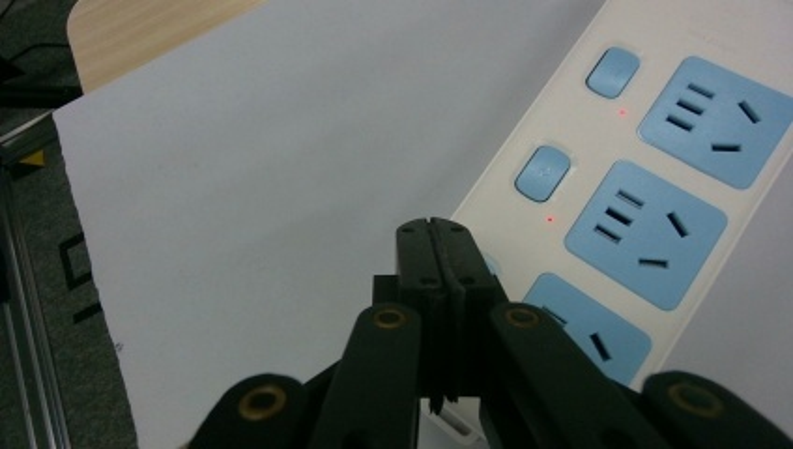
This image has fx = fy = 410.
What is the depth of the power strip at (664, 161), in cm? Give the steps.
Physical size ≈ 6.9 cm
Endpoints: (551, 81), (747, 221)
Apparent size = √((747 − 551)² + (221 − 81)²) = 241 px
Distance from the camera = focal length × physical size / apparent size = 410 × 6.9 / 241 = 11.7 cm
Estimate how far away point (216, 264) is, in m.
0.165
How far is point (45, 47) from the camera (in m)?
1.232
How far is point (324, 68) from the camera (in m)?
0.183
